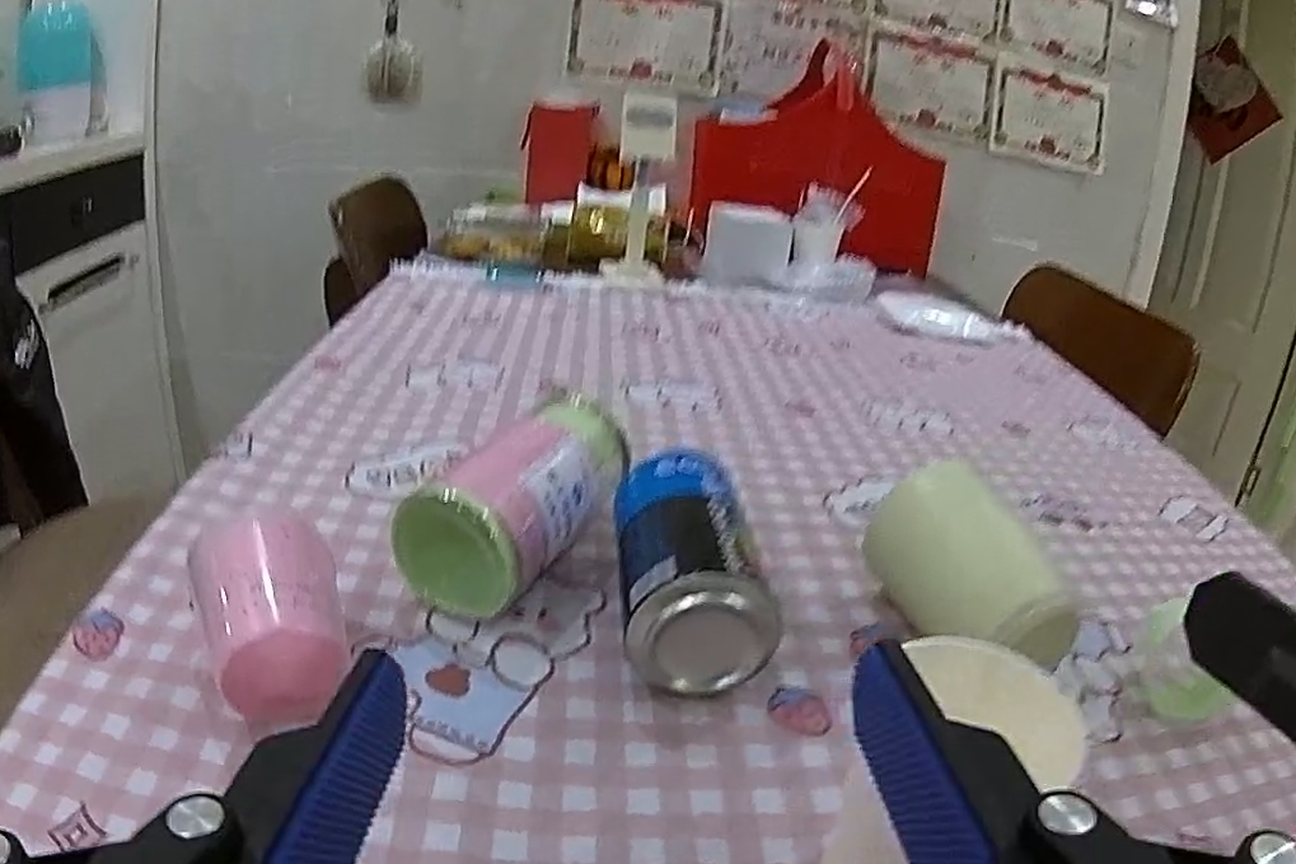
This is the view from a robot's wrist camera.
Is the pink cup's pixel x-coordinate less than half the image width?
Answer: yes
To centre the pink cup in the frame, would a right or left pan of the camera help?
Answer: left
